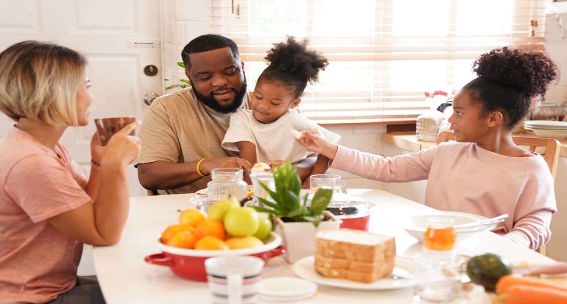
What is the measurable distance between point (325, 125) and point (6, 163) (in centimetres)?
247

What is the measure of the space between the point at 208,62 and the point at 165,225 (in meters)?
0.93

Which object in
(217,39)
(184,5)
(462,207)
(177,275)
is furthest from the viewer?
(184,5)

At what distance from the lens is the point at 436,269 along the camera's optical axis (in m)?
1.28

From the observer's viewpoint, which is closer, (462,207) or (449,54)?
(462,207)

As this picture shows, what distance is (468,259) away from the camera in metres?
1.30

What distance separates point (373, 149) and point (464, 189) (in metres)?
1.80

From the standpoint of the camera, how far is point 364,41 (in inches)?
149

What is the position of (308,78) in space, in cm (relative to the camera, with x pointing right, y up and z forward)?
(11, 32, 259)

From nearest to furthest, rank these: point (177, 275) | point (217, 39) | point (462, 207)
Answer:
point (177, 275) < point (462, 207) < point (217, 39)

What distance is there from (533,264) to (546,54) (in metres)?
1.22

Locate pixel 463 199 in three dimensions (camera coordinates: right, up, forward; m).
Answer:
(0.62, -0.16, 2.10)

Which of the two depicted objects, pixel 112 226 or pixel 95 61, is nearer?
pixel 112 226

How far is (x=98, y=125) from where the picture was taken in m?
1.68

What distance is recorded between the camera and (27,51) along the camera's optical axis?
5.08 feet

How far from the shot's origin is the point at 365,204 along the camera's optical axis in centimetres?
158

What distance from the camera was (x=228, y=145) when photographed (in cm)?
254

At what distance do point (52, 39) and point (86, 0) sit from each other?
0.30 metres

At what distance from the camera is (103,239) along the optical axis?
153cm

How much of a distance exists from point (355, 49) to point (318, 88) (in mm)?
330

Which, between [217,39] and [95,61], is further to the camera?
[95,61]

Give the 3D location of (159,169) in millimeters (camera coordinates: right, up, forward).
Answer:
(-498, -70, 2416)

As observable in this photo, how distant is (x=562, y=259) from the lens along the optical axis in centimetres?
318
